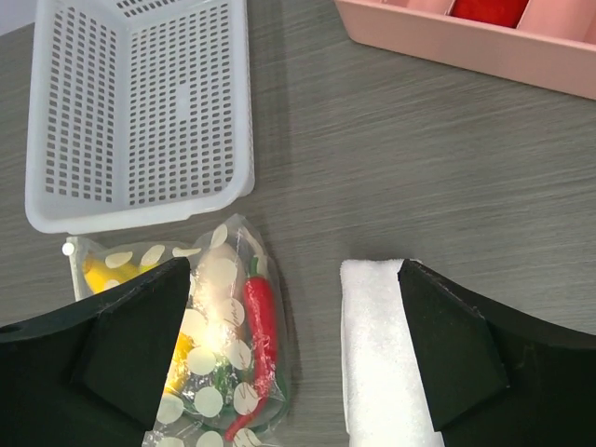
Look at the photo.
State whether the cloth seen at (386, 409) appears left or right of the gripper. Right.
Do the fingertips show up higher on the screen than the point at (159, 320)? Yes.
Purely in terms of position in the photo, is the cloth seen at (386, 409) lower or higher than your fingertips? Lower.
